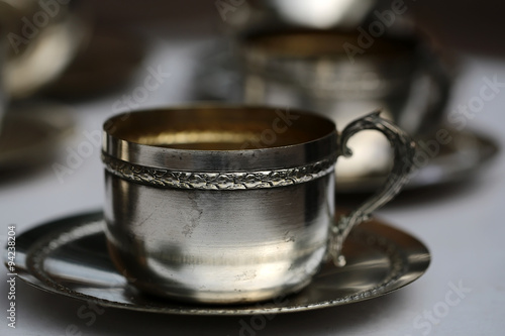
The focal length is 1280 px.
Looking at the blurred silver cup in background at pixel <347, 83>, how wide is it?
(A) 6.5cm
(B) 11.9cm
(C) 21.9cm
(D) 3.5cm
(A)
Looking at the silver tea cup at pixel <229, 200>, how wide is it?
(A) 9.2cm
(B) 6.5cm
(B)
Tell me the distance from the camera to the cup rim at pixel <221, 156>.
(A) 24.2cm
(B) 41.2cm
(B)
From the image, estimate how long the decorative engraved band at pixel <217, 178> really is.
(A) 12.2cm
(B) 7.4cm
(B)
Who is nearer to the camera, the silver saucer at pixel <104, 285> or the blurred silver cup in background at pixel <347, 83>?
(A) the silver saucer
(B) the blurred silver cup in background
(A)
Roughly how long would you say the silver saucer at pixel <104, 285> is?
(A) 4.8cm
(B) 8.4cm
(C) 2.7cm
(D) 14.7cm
(D)
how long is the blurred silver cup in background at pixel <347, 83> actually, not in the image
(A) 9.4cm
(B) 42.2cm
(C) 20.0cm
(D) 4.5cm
(A)
